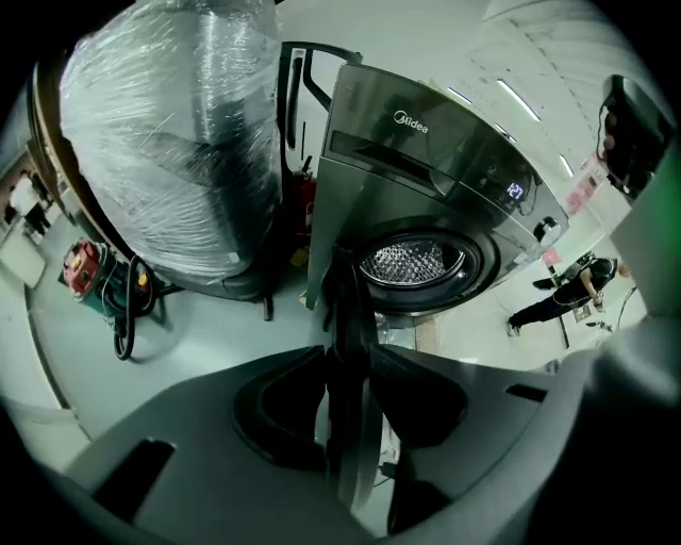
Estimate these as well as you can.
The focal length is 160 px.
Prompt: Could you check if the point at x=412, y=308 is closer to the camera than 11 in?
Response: no

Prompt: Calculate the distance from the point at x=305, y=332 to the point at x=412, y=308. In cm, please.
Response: 50.7 cm

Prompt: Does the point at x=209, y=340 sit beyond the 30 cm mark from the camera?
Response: yes

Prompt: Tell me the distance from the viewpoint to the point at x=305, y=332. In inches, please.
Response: 29.6 in

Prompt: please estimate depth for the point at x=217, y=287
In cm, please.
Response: 59.6 cm

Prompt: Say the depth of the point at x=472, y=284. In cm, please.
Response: 43.1 cm

